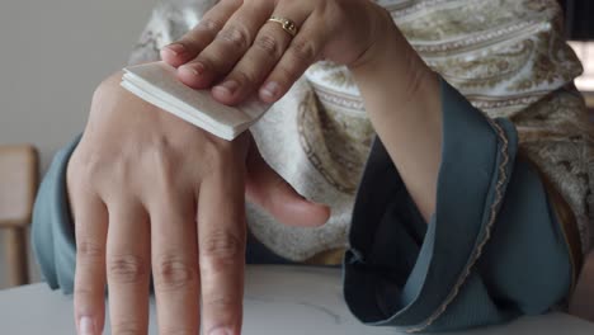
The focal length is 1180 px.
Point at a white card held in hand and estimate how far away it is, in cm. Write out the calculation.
Pixel: (191, 100)
Edge pixels: (125, 74), (253, 123)
Span in pixels = sqrt((253 - 125)^2 + (123 - 74)^2) = 137 px
Physical span ≈ 6.8 cm
Depth = focal length * physical span / span in pixels = 1180 * 6.8 / 137 = 58.6 cm
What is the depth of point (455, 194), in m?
0.712
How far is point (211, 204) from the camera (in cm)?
60.8
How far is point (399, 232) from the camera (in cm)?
78.4
